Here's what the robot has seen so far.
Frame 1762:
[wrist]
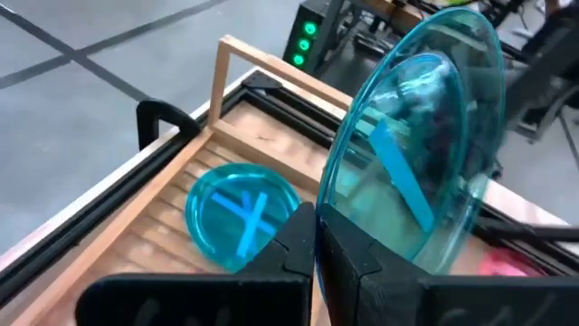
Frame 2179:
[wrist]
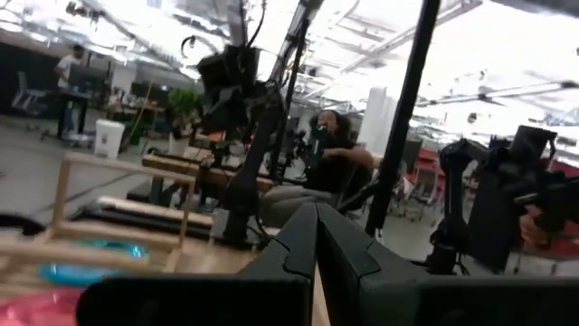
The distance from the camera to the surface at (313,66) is 5.39 m.
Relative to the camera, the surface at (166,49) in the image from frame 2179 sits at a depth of 5.20 m.
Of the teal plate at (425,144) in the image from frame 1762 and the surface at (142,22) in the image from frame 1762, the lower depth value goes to the teal plate at (425,144) in the image from frame 1762.
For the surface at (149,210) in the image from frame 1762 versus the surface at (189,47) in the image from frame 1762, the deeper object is the surface at (189,47) in the image from frame 1762.
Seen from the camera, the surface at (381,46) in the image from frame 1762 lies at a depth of 2.34 m.
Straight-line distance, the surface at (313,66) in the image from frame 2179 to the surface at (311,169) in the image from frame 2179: 3.68 m.
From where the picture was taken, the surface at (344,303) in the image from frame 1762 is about 0.07 m away.
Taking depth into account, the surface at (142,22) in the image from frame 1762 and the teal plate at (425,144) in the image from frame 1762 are 2.47 m apart.
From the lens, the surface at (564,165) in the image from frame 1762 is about 2.52 m away.
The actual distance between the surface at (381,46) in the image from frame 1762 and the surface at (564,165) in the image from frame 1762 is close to 1.92 m.
